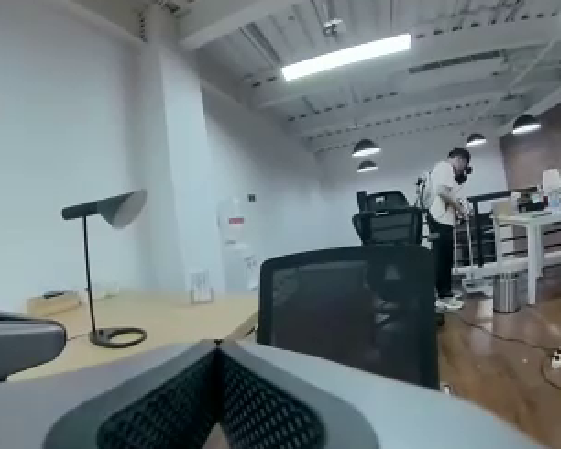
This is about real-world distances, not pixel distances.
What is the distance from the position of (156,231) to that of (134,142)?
683 millimetres

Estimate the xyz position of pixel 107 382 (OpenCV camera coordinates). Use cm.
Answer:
(-4.7, 4.6, 6.4)

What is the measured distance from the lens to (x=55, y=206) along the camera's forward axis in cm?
117.1

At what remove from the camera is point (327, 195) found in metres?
5.29

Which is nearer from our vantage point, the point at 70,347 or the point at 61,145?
the point at 70,347

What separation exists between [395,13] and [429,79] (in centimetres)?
140.8

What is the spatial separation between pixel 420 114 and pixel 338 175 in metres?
1.88

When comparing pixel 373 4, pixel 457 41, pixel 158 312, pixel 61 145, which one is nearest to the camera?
pixel 158 312

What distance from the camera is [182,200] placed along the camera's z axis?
182.9 centimetres

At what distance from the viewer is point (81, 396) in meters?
0.05

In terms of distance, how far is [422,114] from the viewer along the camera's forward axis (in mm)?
4719

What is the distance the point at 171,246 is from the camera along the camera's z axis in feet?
5.83

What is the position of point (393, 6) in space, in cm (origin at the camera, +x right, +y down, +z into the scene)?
(127.0, -221.2, 237.0)

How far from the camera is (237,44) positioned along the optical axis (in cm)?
264.1

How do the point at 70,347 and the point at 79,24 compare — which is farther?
the point at 79,24

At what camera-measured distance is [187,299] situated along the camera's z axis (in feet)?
4.06

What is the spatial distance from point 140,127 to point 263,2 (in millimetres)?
1301

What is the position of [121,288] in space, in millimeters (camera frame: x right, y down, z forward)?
(-967, 418, 1520)

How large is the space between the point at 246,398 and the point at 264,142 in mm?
4308

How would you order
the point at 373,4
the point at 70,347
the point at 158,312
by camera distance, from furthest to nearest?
the point at 373,4 → the point at 158,312 → the point at 70,347

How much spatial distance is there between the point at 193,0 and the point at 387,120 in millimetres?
3983

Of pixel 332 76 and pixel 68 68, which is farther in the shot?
pixel 332 76

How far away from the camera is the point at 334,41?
291.7 cm
